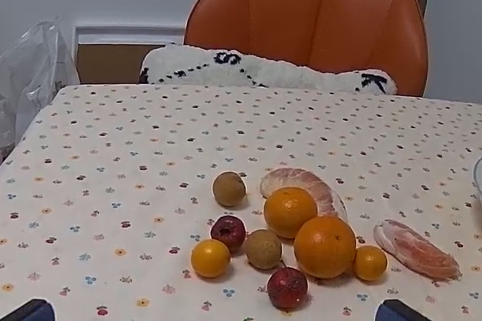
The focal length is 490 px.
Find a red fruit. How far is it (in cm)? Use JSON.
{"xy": [289, 287], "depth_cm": 28.9}
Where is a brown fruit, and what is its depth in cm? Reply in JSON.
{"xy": [260, 246], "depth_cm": 31.8}
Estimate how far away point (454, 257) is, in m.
0.348
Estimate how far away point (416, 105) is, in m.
0.638
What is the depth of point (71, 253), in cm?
32.2
